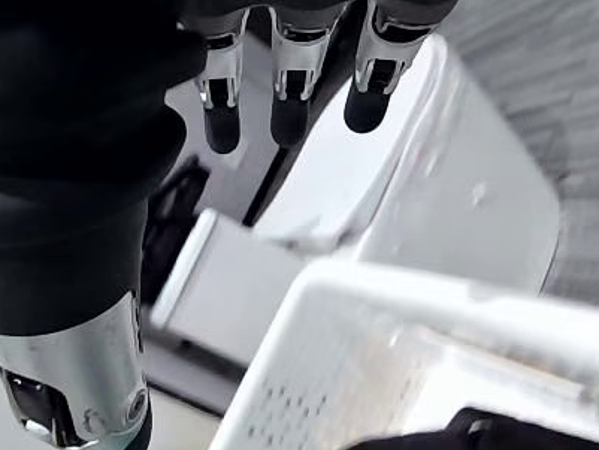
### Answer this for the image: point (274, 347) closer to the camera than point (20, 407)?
Nope

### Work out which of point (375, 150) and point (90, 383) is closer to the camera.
Point (90, 383)

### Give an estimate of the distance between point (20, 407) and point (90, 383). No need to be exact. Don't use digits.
Sixteen millimetres

